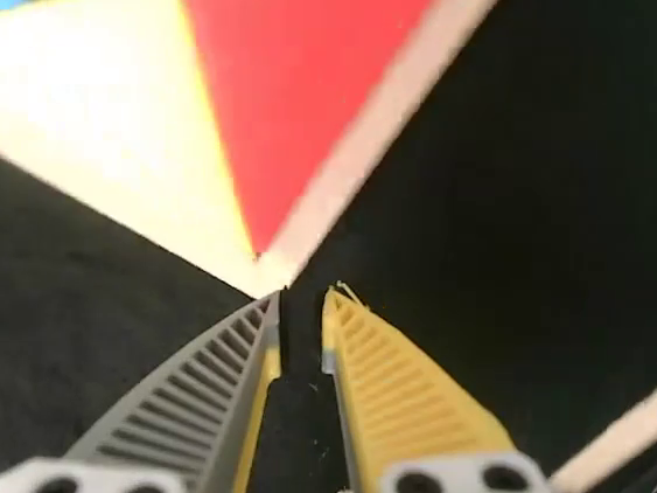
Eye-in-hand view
Camera-to-point (314,296) range?
Depth: 5.8 inches.
Camera-to-point (91,217) range?
Depth: 5.4 inches.
Camera-to-point (153,324) range?
Depth: 5.9 inches.
Camera-to-red triangle located at (305,70) range?
Depth: 4.8 inches.
Camera-to-point (383,150) range?
Depth: 5.1 inches.
Camera-to-point (636,425) range?
Depth: 6.4 inches.
Which has more distance from the camera: point (467,446) or point (5,298)?
Point (5,298) is more distant.
